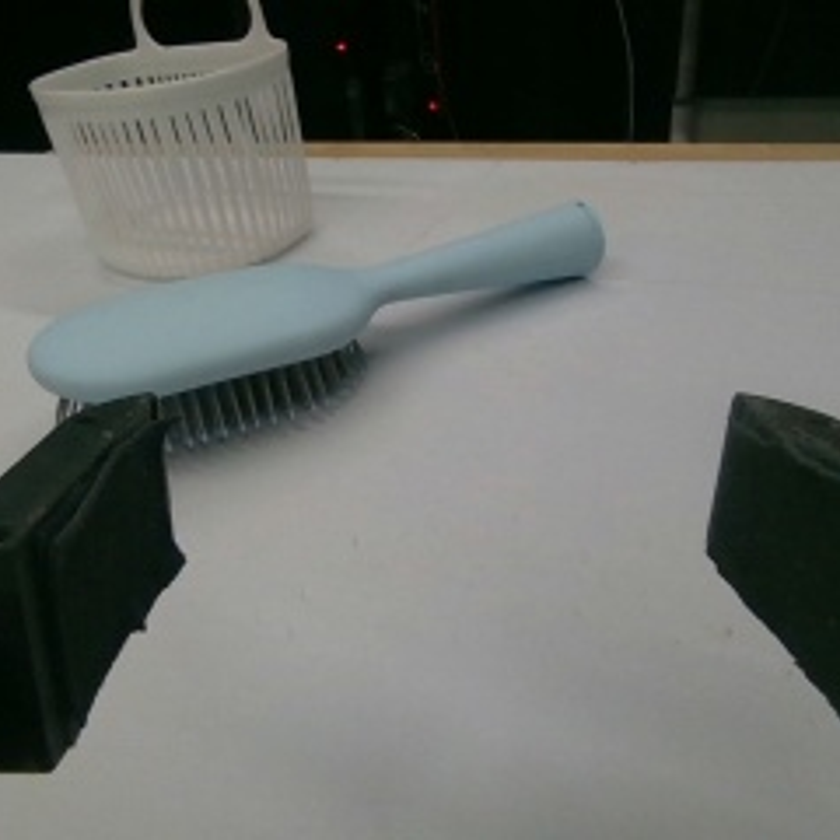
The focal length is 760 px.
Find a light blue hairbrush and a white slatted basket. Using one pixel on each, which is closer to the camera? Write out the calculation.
Light blue hairbrush: at (288, 323), depth ≈ 24.6 cm
White slatted basket: at (183, 159), depth ≈ 34.0 cm
Comparison: 24.6 < 34.0
Closer to the camera: light blue hairbrush
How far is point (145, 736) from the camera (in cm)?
17.2
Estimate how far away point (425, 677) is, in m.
0.175
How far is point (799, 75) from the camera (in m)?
1.438
